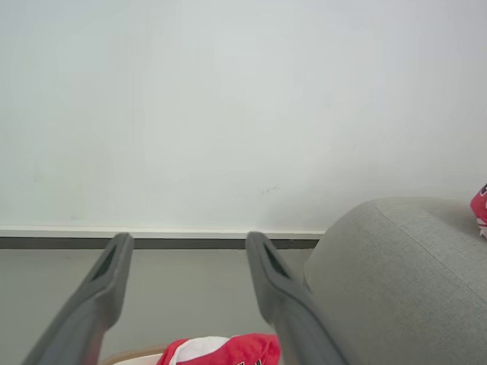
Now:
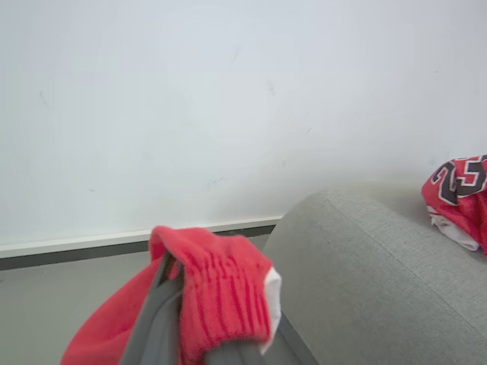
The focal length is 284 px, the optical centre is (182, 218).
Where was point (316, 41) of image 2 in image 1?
[372, 66]
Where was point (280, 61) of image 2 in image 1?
[337, 83]
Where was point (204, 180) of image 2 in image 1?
[259, 188]
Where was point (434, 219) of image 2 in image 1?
[483, 230]
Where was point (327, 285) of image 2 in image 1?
[370, 285]
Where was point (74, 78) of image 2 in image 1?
[159, 92]
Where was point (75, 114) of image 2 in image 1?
[156, 121]
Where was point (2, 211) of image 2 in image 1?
[88, 197]
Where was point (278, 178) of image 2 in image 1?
[331, 193]
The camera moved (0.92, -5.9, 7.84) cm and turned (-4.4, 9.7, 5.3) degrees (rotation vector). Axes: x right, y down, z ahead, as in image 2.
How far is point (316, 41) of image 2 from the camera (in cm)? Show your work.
In image 1: (372, 66)
Lens distortion: too large to triangulate
Estimated depth ≈ 55.3 cm
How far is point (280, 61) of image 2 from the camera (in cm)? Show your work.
In image 1: (337, 83)
Lens distortion: small
Corrected for the turn = (337, 83) rotated by (4.4, -9.7, -5.3) degrees = (271, 55)
Disparity in x = 271 - 280 = -9 px, too small to triangulate
Estimated depth ≈ 55.3 cm
